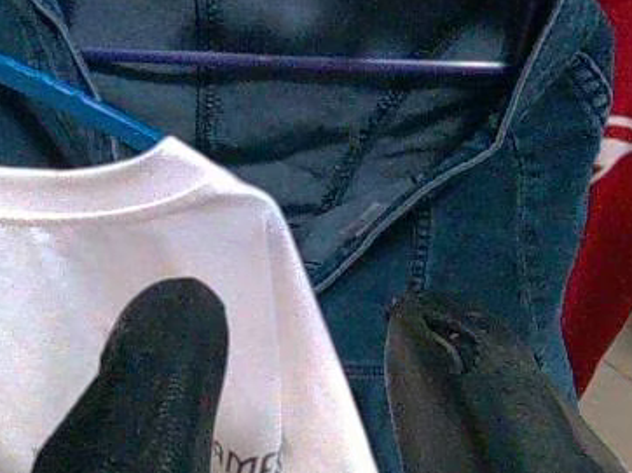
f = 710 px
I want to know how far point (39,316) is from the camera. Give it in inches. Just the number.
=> 10
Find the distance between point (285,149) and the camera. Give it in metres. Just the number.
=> 0.37
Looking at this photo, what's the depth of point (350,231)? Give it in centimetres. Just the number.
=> 37
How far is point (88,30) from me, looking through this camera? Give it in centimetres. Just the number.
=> 32
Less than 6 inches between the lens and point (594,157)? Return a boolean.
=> False
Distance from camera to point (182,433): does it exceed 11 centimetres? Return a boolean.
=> False
